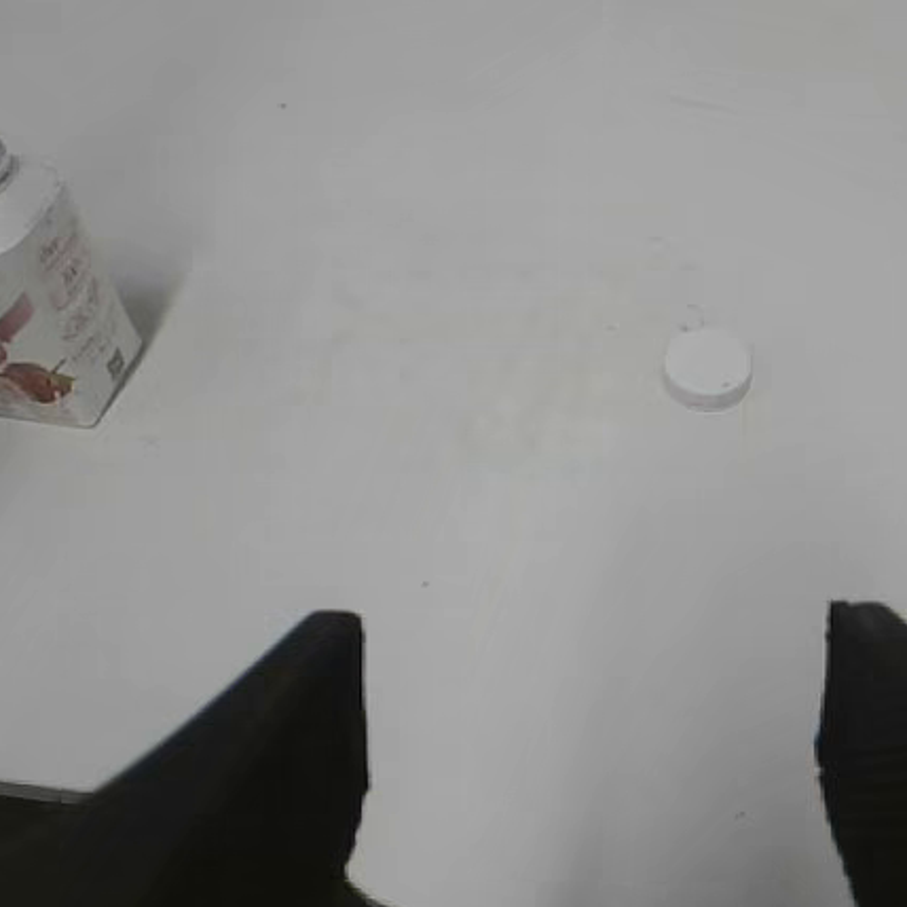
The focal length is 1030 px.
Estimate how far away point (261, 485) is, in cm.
42.1
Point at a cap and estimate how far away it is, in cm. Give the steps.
Pixel: (707, 368)
Edge pixels: (662, 369), (751, 369)
Span in pixels = 751 − 662 = 89 px
True span ≈ 4.0 cm
Distance from the camera = focal length × true span ÷ span in pixels = 1030 × 4.0 ÷ 89 = 46.3 cm
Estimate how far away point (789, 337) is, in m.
0.478
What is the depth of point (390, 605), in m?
0.390
